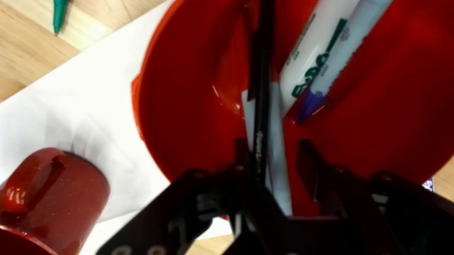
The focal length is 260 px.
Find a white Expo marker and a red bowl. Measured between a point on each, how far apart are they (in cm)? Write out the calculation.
White Expo marker: at (301, 71), depth: about 13.4 cm
Red bowl: at (397, 128), depth: about 14.1 cm
Gap across the image: about 6.1 cm
Depth gap = 14.1 - 13.4 = 0.7 cm
Total distance = sqrt(gap across the image^2 + depth gap^2) = sqrt(6.1^2 + 0.7^2) = 6.1 cm
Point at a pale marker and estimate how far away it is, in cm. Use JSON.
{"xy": [340, 53], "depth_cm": 11.7}
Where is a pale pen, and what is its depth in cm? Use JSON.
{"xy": [280, 162], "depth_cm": 13.8}
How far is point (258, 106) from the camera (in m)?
0.139
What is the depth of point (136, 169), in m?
0.237
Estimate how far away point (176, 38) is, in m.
0.107
